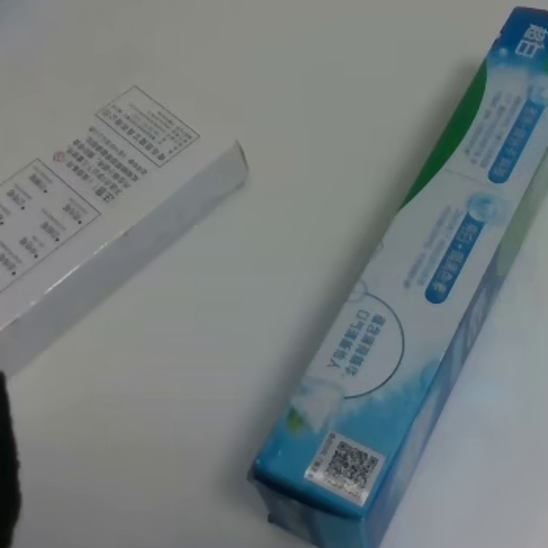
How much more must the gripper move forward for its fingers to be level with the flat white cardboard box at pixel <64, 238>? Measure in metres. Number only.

0.198

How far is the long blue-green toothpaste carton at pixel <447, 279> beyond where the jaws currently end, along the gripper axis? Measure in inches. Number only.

5.8

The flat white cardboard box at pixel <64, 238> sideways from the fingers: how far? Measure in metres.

left by 0.099

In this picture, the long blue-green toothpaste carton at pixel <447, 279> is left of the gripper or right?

right

